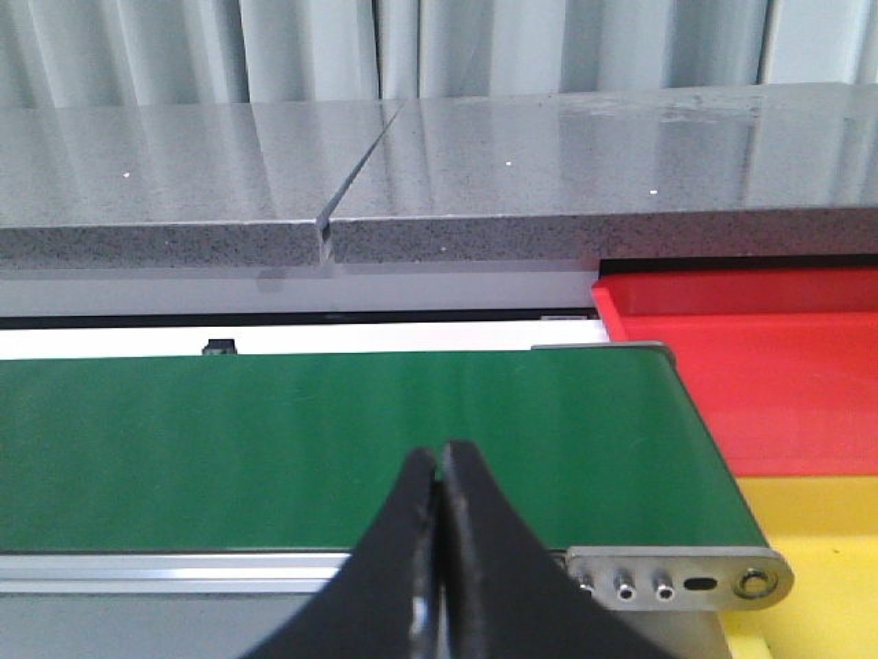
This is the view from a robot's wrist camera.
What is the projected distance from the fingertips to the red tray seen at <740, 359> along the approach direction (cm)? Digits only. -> 35.5
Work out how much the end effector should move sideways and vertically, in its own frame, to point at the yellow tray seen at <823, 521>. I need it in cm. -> 18.7 to the right, 14.2 down
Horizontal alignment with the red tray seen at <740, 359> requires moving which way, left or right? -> right
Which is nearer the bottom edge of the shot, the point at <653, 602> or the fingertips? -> the point at <653, 602>
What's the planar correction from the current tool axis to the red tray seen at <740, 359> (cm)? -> 21.6 to the right, 13.3 down
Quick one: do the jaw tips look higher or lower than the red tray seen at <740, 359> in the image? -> lower
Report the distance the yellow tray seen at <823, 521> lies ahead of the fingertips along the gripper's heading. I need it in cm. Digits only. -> 18.2
